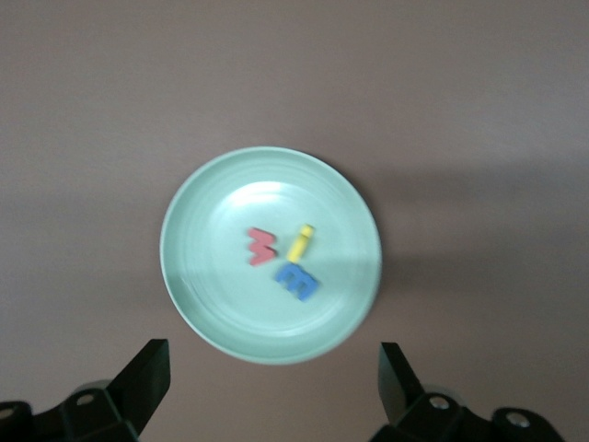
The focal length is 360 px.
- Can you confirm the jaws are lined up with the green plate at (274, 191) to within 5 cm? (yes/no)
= no
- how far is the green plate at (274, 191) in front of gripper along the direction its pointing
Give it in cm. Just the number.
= 17
